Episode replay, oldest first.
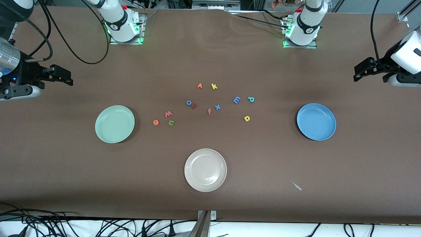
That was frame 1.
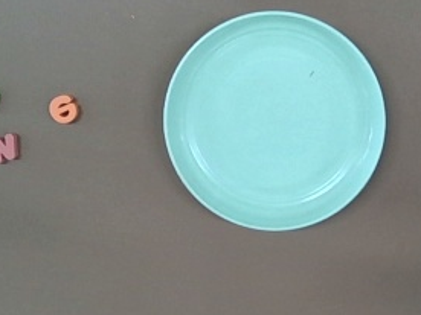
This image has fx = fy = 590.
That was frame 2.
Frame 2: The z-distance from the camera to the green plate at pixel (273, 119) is 548mm.
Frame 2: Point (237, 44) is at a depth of 533mm.
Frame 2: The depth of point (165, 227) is 591mm.
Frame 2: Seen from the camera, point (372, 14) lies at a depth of 519mm.
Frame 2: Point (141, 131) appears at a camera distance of 574mm.
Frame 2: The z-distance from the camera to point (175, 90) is 538mm.
